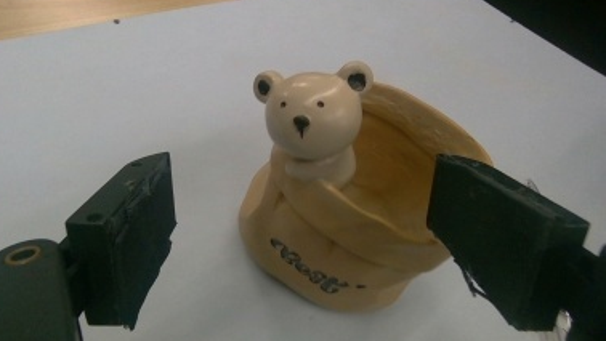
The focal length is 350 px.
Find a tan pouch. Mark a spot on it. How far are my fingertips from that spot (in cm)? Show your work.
Where the fingertips would meet: at (297, 174), depth ≈ 11.2 cm
Tan pouch: at (342, 242), depth ≈ 11.4 cm
Forward = object depth - fingertip depth = 11.4 - 11.2 = 0.2 cm
Right of the fingertips ≈ 1.5 cm
Down from the fingertips ≈ 2.2 cm
Distance = √(forward² + right² + down²) = √(0.2² + 1.5² + 2.2²) = 2.7 cm
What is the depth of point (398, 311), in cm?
16.7
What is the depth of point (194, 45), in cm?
26.6
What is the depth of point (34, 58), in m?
0.230
